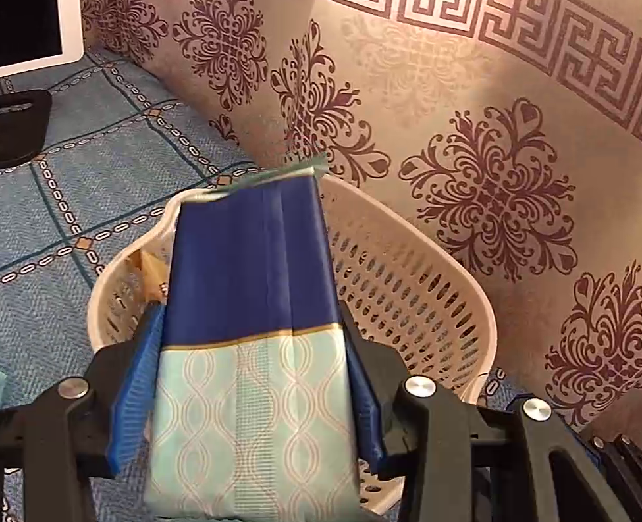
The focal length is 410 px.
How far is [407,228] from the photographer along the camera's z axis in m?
0.22

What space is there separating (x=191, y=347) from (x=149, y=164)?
272 mm

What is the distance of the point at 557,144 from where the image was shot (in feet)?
0.67

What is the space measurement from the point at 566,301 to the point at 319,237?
20.8 cm

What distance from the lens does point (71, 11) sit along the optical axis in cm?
24.7

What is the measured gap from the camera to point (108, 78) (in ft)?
1.30

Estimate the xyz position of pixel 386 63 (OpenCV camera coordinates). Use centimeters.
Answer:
(4.1, -10.8, 20.7)

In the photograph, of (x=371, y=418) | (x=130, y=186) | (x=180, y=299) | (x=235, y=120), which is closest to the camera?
(x=371, y=418)

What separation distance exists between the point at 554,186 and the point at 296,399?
0.696ft

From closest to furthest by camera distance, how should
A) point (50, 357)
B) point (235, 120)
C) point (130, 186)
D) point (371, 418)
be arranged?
point (371, 418) < point (50, 357) < point (130, 186) < point (235, 120)

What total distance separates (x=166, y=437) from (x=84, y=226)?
9.28 inches

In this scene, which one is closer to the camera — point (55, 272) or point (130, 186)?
point (55, 272)

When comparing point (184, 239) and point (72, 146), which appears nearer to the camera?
point (184, 239)

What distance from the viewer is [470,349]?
7.70 inches

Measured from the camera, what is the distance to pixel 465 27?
0.19 metres

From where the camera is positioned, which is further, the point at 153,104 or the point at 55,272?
the point at 153,104

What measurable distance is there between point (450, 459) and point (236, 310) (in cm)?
6.8

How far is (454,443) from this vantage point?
68 millimetres

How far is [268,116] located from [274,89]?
3.3cm

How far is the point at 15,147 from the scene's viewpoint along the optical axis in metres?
0.29

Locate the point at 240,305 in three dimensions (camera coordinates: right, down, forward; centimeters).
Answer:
(-2.2, 1.2, 10.9)

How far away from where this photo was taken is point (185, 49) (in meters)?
0.37

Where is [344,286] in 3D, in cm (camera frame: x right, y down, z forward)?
(1.6, 1.7, 26.3)
